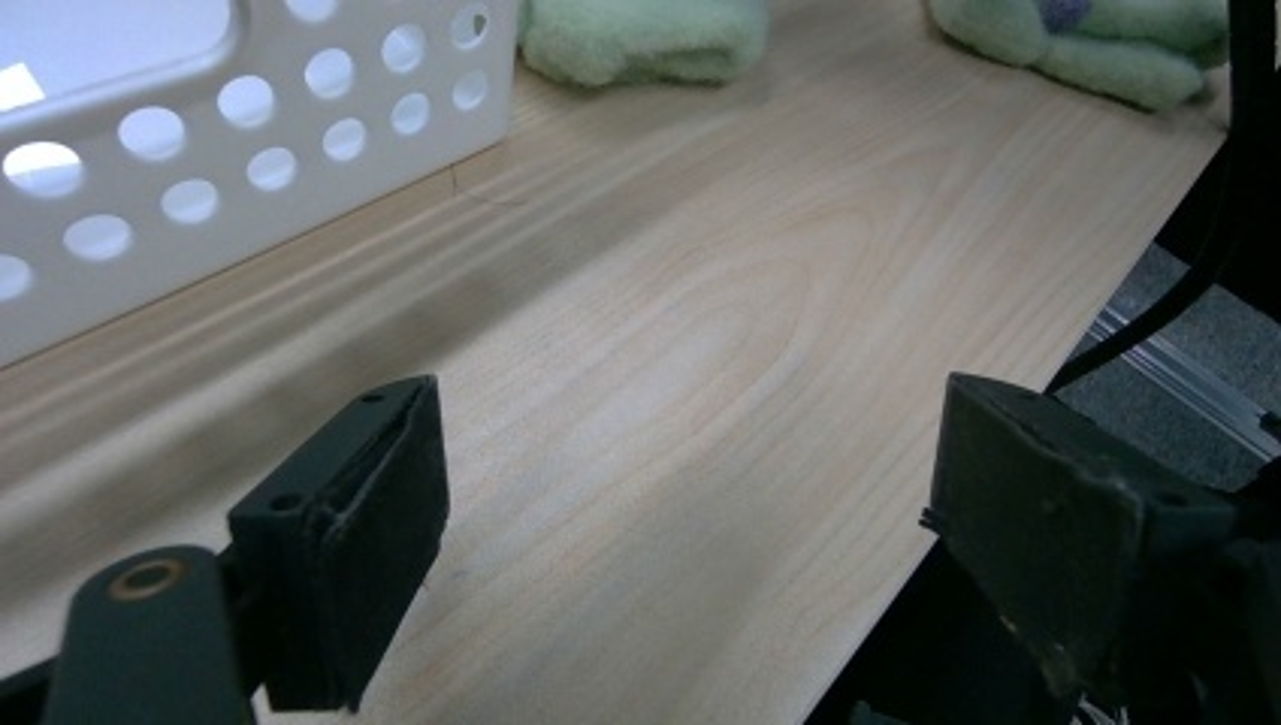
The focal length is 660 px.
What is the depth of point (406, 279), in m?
0.140
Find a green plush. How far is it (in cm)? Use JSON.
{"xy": [1128, 49], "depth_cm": 22.6}
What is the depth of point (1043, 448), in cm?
7.2
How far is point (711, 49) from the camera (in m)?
0.183
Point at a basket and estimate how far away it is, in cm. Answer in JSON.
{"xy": [179, 164], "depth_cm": 10.8}
